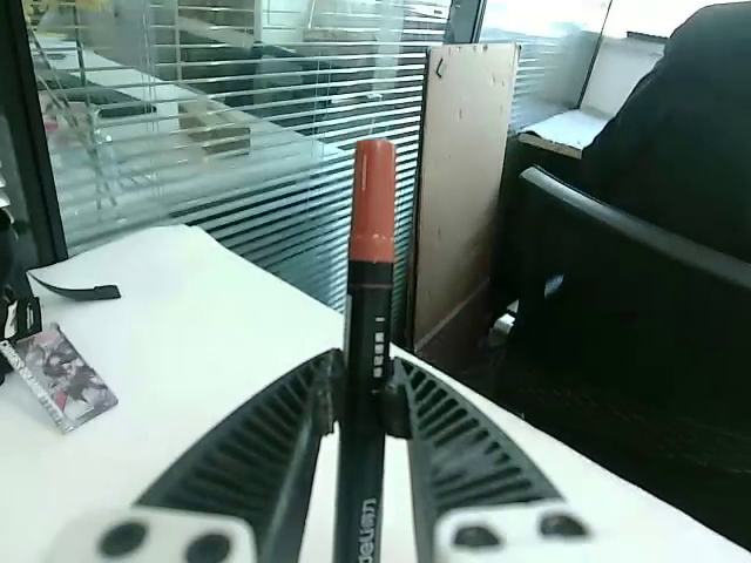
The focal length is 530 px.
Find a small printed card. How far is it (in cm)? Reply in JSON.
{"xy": [59, 377], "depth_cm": 45.2}
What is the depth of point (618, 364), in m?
0.616
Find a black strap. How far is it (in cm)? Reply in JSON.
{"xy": [76, 291], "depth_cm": 55.6}
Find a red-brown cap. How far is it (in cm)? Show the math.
Location: (373, 198)
Endpoints: (371, 261), (373, 139)
Apparent size = sqrt((373 - 371)**2 + (261 - 139)**2) = 122 px
Real size ~ 3.1 cm
Distance = focal length * real size / apparent size = 530 * 3.1 / 122 = 13.5 cm
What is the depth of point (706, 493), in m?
0.638
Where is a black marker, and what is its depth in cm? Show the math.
Location: (366, 341)
Endpoints: (344, 350), (389, 352)
Apparent size = sqrt((389 - 344)**2 + (352 - 350)**2) = 45 px
Real size ~ 1.1 cm
Distance = focal length * real size / apparent size = 530 * 1.1 / 45 = 13.0 cm
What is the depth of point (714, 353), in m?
0.553
